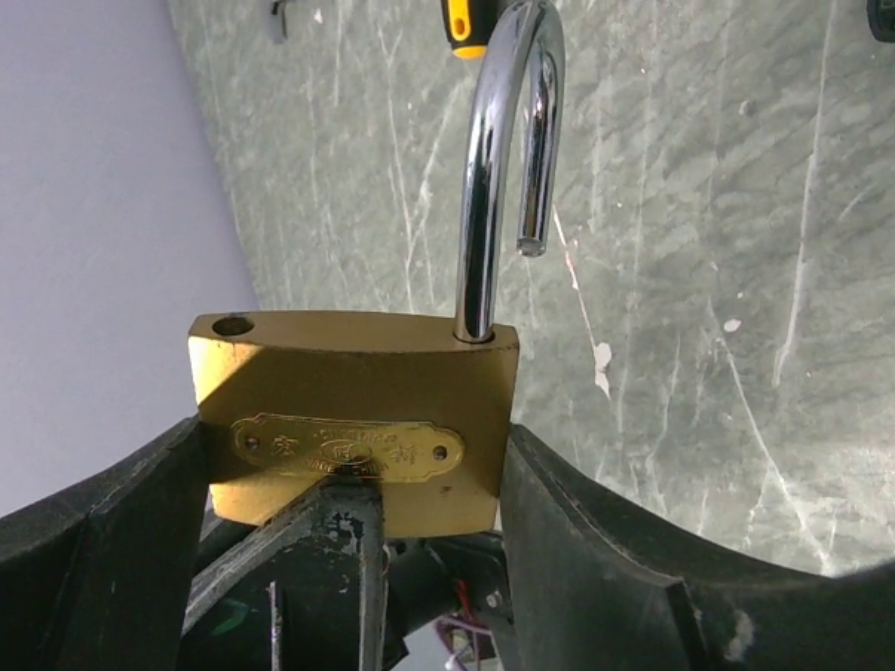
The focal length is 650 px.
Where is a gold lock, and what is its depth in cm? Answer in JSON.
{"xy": [352, 394], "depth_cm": 12.8}
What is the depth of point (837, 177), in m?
0.245
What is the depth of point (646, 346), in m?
0.341
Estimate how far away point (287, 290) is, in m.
0.717
